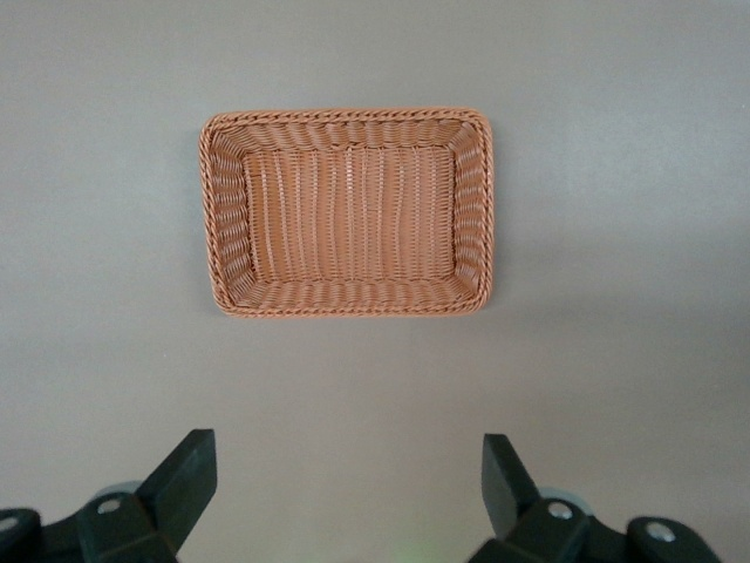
Question: More than 10 cm wide: is that true of the brown basket at column 345, row 211? (yes/no)
Answer: Yes.

Question: How long do you think the brown basket at column 345, row 211 is in cm? Number only.
Answer: 34.3

Question: From the camera, how far is the brown basket at column 345, row 211 in cm? Number only.
Answer: 60.1

